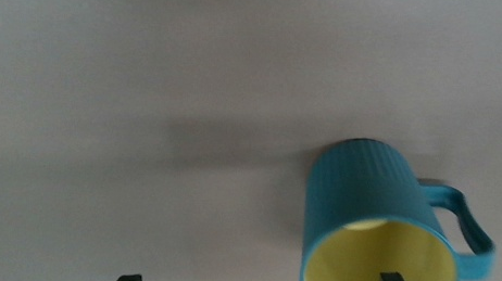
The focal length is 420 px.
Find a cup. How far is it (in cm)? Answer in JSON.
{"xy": [350, 240], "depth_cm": 29.5}
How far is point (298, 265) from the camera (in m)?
0.331
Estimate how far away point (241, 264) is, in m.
0.333
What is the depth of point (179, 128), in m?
0.288
